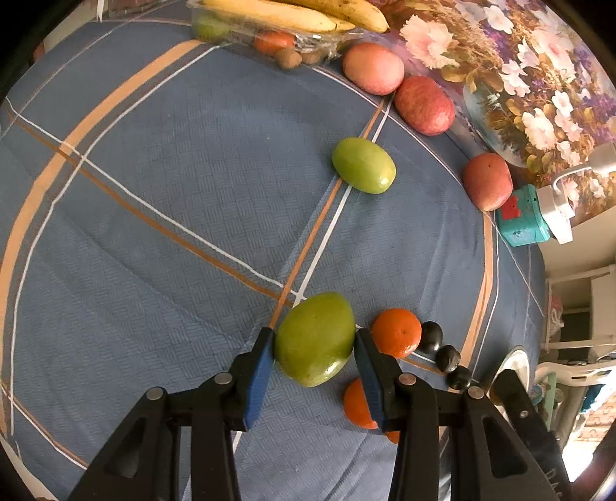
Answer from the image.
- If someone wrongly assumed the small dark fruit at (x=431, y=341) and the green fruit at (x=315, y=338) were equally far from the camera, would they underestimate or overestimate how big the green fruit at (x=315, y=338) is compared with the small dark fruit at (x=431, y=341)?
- Overestimate
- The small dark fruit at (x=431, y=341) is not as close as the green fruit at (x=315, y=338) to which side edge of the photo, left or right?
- Left
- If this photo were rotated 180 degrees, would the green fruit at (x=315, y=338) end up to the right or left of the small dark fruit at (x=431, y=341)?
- Right
